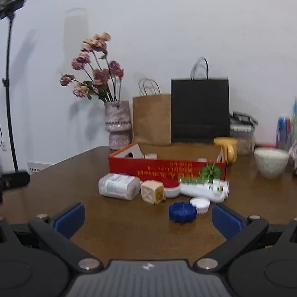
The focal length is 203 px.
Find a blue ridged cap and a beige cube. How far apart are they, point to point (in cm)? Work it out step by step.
Blue ridged cap: at (182, 212), depth ~ 36.1 cm
Beige cube: at (153, 192), depth ~ 43.4 cm
Offset in the image plane ~ 6.0 cm
Depth offset = 43.4 - 36.1 = 7.3 cm
Straight-line distance = sqrt(offset in the image plane**2 + depth offset**2) = sqrt(6.0**2 + 7.3**2) = 9.4 cm
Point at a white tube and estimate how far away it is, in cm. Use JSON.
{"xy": [205, 192], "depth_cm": 43.8}
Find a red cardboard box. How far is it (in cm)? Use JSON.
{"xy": [168, 170], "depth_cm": 53.8}
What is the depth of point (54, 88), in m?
1.188
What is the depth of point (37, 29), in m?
1.126
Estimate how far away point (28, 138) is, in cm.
138.4
